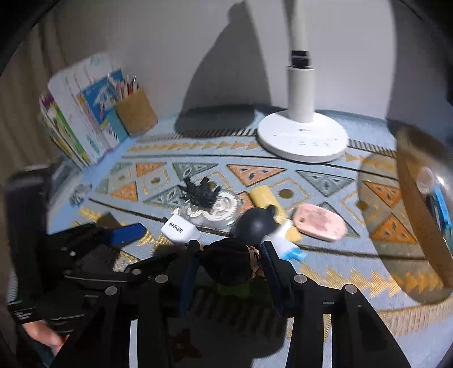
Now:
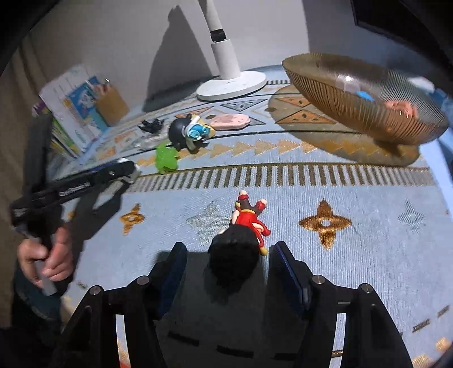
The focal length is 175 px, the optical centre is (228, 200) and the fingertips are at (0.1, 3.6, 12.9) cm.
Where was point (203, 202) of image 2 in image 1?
[283, 359]
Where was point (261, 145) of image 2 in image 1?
[355, 279]
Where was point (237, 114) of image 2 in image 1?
[328, 209]
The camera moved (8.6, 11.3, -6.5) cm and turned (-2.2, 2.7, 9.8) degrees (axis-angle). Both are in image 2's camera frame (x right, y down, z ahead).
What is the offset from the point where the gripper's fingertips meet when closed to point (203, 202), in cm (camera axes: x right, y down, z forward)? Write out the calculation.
In image 1: (283, 359)
Lens distortion: too large to triangulate
Estimated depth ≈ 16.7 cm
Right of the camera = (x - centre x) * depth / focal length = (203 - 228) * 16.7 / 175 = -2.4 cm
Down from the camera = (y - centre y) * depth / focal length = (202 - 200) * 16.7 / 175 = 0.2 cm
From the fingertips = (right, down, depth) - fingertips = (-2.4, 0.2, 16.7) - (0.1, 3.6, 12.9) = (-2.5, -3.4, 3.8) cm
Would the fingertips close on that exact spot? no
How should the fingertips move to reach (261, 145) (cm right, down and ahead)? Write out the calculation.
In image 1: (355, 279)
Lens distortion: too large to triangulate
Estimated depth ≈ 19.3 cm
Right of the camera ≈ 3.8 cm
Down from the camera ≈ -6.4 cm
From the fingertips = (right, down, depth) - fingertips = (3.8, -6.4, 19.3) - (0.1, 3.6, 12.9) = (3.7, -10.0, 6.4) cm
Would the fingertips close on that exact spot? no
